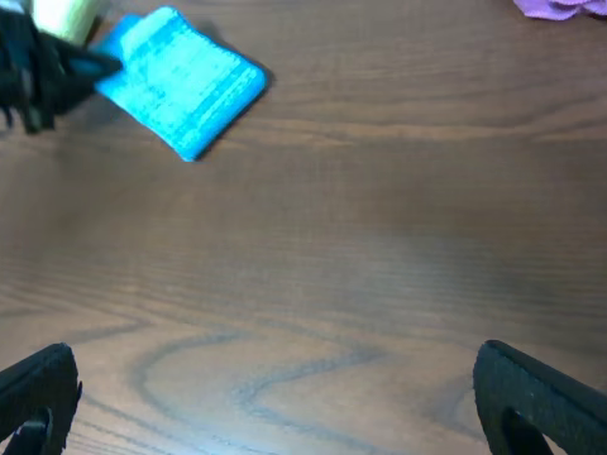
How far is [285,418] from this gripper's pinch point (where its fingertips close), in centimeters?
22.7

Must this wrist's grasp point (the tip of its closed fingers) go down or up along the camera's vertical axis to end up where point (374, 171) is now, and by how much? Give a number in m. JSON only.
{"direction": "up", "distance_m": 0.083}

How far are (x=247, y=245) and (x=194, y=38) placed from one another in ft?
0.76

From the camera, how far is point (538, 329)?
0.29 m

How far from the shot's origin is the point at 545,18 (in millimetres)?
386

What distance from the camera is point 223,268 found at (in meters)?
0.35

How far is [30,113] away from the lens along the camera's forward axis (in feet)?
1.12

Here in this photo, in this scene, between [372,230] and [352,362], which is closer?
[352,362]

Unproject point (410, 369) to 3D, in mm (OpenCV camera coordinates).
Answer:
(74, 100, 294)

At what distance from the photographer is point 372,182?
0.36 m

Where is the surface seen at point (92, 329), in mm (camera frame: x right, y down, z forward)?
(-191, 93, 356)

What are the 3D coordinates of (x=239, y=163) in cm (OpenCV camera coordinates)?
(-6.3, -6.2, 39.6)

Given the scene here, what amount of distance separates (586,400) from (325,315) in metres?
0.26

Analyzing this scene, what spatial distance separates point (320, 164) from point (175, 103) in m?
0.16

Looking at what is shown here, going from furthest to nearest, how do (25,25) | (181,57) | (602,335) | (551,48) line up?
(181,57), (551,48), (25,25), (602,335)

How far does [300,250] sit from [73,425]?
23.9 centimetres

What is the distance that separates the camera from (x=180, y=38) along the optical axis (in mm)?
420

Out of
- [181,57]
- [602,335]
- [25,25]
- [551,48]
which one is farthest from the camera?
[181,57]

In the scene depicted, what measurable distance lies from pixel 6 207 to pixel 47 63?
19.8 centimetres

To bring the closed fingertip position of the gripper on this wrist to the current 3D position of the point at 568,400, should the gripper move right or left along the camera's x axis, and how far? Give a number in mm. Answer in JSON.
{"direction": "right", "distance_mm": 51}

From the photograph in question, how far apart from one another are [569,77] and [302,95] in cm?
22.9

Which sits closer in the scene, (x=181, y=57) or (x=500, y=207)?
(x=500, y=207)

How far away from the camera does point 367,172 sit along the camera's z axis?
1.192 feet

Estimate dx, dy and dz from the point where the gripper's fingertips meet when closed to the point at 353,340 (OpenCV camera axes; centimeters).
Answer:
(4.5, 5.0, 21.5)

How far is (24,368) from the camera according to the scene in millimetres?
78

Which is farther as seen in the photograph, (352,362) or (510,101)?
(510,101)

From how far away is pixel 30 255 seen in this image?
40.5cm
